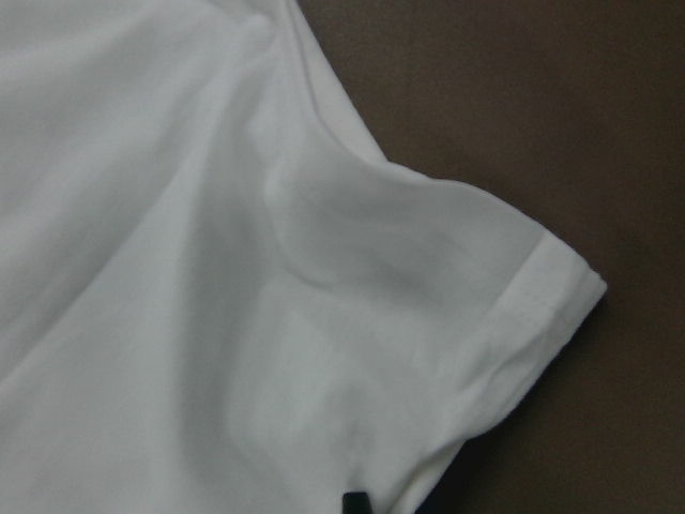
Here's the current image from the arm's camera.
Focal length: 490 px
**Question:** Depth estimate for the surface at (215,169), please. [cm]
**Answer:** 15.8

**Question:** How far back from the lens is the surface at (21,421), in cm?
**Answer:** 17.0

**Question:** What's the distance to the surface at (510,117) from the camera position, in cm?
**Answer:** 15.5

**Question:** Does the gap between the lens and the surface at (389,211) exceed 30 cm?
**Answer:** No

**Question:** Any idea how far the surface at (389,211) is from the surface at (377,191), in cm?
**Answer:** 0.7

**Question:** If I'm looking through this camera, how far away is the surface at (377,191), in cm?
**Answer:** 14.8

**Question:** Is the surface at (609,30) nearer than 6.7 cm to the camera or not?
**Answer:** No

